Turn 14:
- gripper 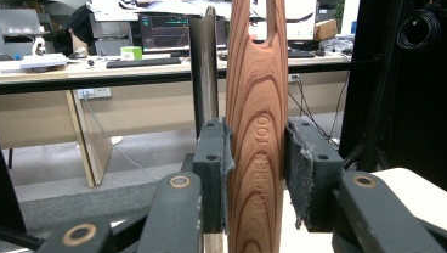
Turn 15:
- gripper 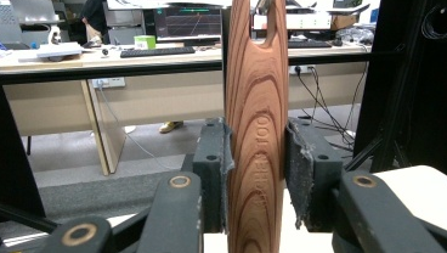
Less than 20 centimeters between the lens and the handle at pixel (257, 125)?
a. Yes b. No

a

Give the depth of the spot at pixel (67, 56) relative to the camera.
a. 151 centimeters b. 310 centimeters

a

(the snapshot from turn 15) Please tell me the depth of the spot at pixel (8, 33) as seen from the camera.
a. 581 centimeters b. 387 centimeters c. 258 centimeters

b

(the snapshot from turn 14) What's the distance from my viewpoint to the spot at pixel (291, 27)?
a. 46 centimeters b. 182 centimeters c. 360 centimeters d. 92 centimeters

b

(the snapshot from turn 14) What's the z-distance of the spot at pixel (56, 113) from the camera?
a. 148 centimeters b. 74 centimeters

a

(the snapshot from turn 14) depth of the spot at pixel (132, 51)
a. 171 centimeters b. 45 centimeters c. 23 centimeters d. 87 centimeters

a

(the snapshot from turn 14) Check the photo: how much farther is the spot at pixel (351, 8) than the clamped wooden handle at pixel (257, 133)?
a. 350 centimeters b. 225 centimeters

b

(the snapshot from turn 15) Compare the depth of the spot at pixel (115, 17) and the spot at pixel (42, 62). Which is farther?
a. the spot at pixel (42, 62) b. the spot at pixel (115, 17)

b

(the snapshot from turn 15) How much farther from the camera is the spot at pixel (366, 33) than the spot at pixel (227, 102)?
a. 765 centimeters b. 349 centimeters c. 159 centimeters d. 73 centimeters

c

